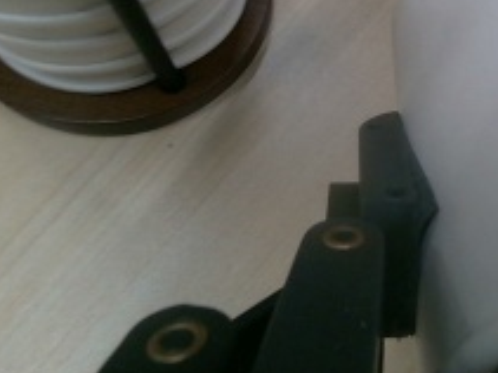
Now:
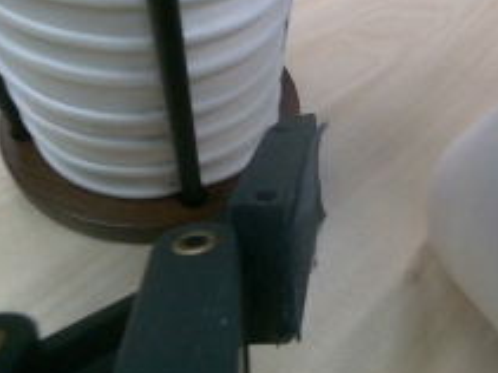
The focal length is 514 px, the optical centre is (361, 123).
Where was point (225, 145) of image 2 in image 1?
[191, 25]
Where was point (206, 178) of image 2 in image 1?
[179, 61]
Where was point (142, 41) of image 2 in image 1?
out of view
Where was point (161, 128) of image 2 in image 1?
[111, 22]
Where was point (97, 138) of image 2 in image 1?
[47, 40]
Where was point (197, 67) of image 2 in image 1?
out of view
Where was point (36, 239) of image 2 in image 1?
[25, 144]
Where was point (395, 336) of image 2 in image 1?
hidden
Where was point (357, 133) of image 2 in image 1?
out of view
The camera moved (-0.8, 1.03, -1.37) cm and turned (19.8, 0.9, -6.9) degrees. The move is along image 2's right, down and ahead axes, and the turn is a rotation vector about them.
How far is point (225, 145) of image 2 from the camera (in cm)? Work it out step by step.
Same point in image 1: (191, 25)
Lens distortion: small
With the camera's turn undone = (191, 25) rotated by (-19.8, -0.9, 6.9) degrees = (186, 184)
Parallax in x = 186 − 225 = -39 px
Pixels from centre = 186 − 361 = -175 px
Depth = (focal length × move right − pixels from centre × move ahead) / parallax = (514 × (-0.8) − (-175) × (-1.37)) / (-39) = (-411.2 − 239.75) / (-39) = -650.95 / (-39) = 16.7 cm
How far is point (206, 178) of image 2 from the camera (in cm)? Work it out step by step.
Same point in image 1: (179, 61)
Lens distortion: small
With the camera's turn undone = (179, 61) rotated by (-19.8, -0.9, 6.9) degrees = (166, 218)
Parallax in x = 166 − 206 = -40 px
Pixels from centre = 166 − 361 = -195 px
Depth = (focal length × move right − pixels from centre × move ahead) / parallax = (514 × (-0.8) − (-195) × (-1.37)) / (-40) = (-411.2 − 267.15) / (-40) = -678.35 / (-40) = 17.0 cm
